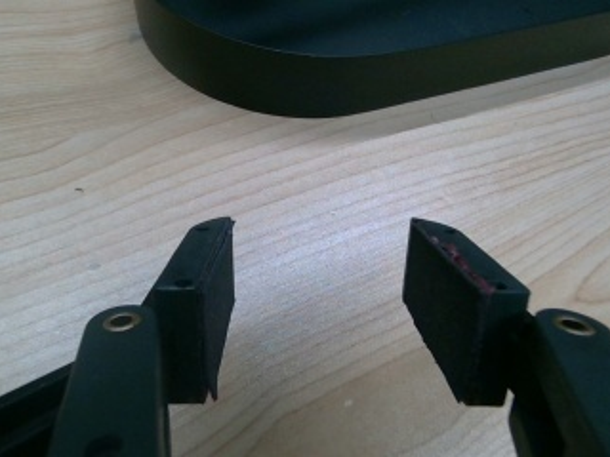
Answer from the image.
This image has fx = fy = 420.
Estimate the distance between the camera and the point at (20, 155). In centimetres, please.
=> Approximately 14.1 cm
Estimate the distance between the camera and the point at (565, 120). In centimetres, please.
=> Approximately 19.4 cm
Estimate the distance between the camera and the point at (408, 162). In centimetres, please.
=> Approximately 16.6 cm
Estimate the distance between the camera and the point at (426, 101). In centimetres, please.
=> Approximately 18.7 cm
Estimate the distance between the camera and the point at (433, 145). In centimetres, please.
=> Approximately 17.3 cm
